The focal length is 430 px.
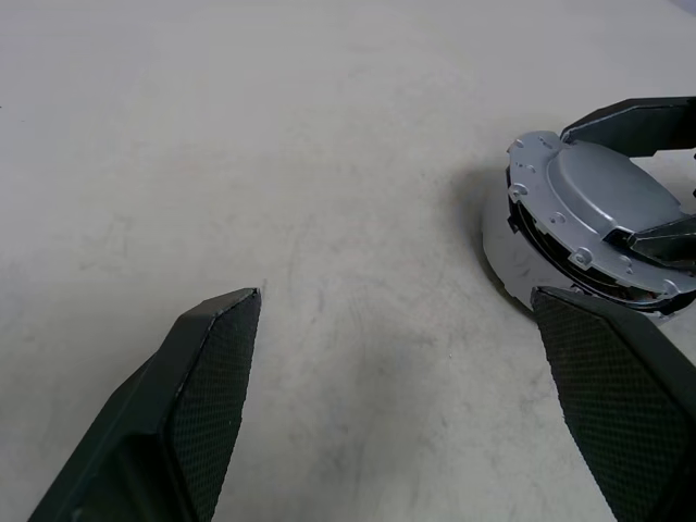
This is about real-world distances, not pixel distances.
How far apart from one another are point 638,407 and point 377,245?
12.8 cm

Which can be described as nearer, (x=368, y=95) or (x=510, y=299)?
(x=510, y=299)

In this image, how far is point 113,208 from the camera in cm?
17.0

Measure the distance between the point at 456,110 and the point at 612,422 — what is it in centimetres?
22.6

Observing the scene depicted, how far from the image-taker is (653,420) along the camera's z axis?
6.2cm

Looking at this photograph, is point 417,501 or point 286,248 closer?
point 417,501

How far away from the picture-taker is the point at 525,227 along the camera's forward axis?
0.159 metres

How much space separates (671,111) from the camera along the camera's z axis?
0.614 ft

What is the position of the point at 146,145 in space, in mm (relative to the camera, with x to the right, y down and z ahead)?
(-91, -54, 193)

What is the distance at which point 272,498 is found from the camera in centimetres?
11.8

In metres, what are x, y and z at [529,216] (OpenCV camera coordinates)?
(0.067, -0.017, 0.159)

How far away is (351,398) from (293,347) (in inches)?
1.03

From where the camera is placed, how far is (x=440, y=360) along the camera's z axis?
0.158m

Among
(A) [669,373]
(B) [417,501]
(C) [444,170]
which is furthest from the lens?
(C) [444,170]

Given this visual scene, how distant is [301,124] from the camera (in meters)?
0.222

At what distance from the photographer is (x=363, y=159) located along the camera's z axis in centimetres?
21.6

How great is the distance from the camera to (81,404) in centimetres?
12.5

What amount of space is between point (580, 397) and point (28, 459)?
137 mm

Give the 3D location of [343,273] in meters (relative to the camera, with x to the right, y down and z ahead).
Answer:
(-0.002, 0.004, 0.172)

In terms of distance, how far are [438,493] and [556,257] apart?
8.9 cm

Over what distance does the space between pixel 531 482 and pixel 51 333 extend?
0.161 m

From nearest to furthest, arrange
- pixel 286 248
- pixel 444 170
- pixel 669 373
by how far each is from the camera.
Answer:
pixel 669 373 < pixel 286 248 < pixel 444 170
